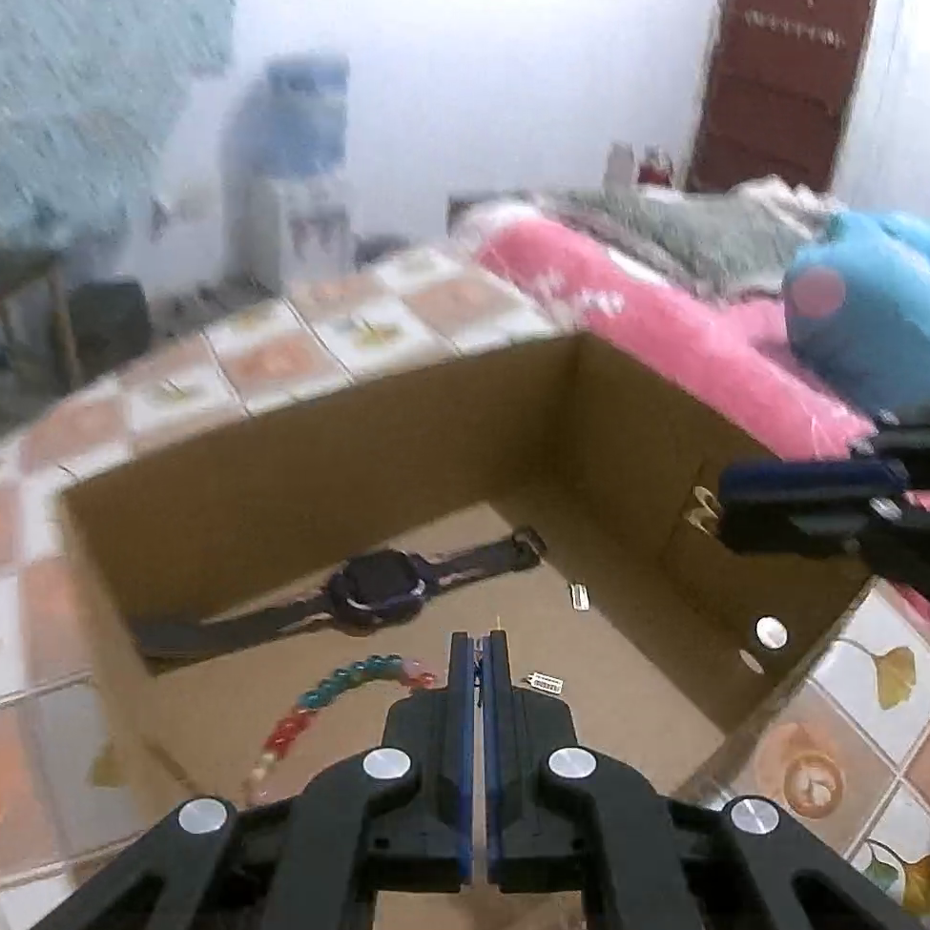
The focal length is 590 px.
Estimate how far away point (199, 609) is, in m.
0.284
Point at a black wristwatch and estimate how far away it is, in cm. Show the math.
Position in the image: (376, 589)
Edge pixels: (334, 572), (350, 630)
Span in the image = sqrt((350 - 334)^2 + (630 - 572)^2) = 60 px
Actual span ≈ 3.2 cm
Distance = focal length * actual span / span in the image = 590 * 3.2 / 60 = 31.5 cm
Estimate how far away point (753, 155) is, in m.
2.281
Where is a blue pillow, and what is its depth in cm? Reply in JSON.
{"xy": [905, 310], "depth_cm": 44.8}
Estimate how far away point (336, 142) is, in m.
1.437
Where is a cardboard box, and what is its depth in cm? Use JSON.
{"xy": [561, 434], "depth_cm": 39.1}
